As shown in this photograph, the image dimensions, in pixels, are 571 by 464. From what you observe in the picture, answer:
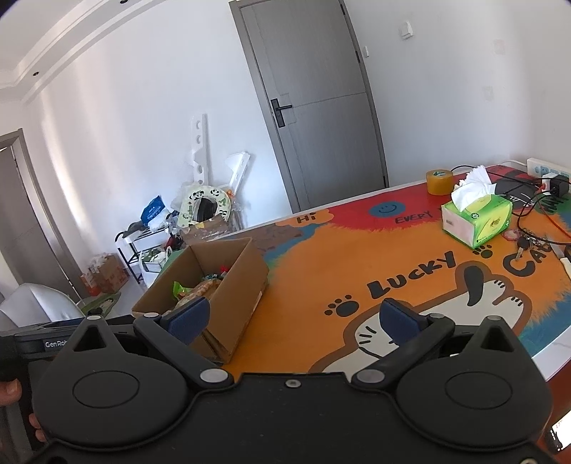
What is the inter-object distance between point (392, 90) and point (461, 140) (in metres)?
0.737

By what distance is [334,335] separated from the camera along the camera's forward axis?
0.360 meters

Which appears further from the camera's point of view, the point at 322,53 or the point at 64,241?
the point at 64,241

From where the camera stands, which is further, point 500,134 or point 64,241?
point 64,241

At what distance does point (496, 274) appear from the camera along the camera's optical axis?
0.343m

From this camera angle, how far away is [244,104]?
6.108 feet

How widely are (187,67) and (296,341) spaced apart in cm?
214.5

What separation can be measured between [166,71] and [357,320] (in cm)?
223.2

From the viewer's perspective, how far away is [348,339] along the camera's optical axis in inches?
13.56

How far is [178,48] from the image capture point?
1.588m

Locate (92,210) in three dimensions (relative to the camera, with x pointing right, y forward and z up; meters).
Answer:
(-2.018, 2.110, 0.256)

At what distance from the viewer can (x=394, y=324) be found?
4.38 inches

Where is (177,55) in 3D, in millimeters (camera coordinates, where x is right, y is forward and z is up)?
(-925, 1615, 1435)

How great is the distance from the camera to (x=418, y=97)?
120.7cm

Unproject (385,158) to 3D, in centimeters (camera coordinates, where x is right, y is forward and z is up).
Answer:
(77.3, 207.6, 64.6)

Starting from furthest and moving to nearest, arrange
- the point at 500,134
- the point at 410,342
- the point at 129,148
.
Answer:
the point at 129,148, the point at 500,134, the point at 410,342

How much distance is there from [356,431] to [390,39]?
1755mm

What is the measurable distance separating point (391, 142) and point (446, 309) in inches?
70.85

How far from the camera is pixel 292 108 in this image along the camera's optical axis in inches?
75.12

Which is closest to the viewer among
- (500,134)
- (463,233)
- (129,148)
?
(463,233)

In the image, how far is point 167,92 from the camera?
1743 millimetres

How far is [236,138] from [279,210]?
698mm

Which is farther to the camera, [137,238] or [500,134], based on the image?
[137,238]
